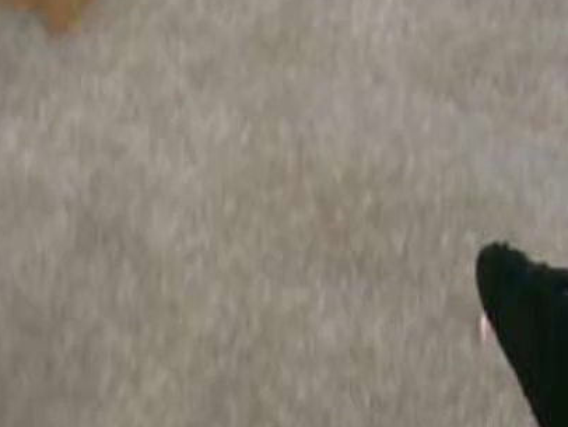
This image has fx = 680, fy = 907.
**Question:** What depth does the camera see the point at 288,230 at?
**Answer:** I'd estimate 391 mm.

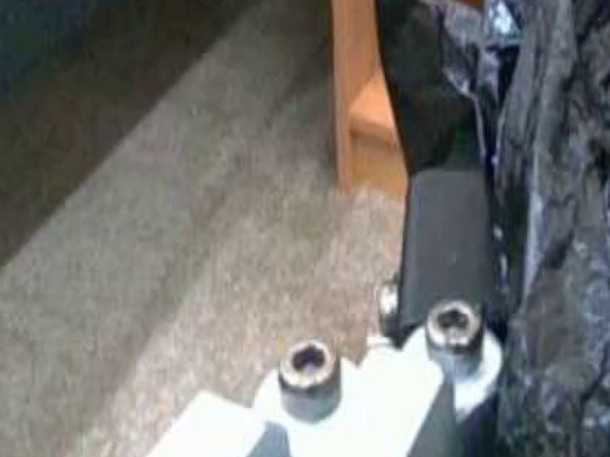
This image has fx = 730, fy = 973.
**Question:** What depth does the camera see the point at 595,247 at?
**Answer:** I'd estimate 87 mm.

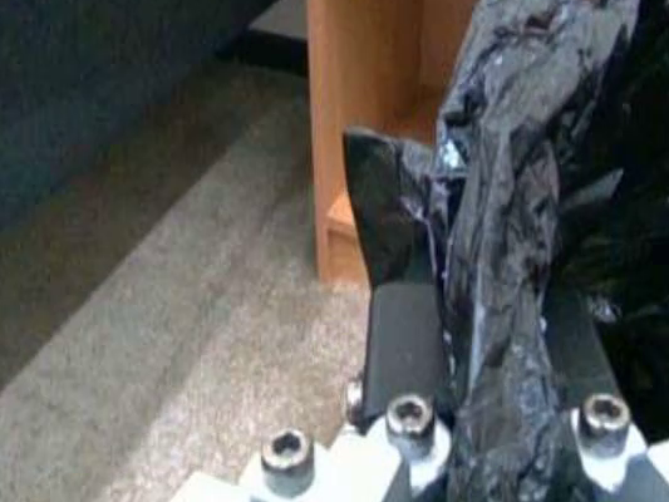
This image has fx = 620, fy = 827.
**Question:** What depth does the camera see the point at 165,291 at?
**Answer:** I'd estimate 702 mm.

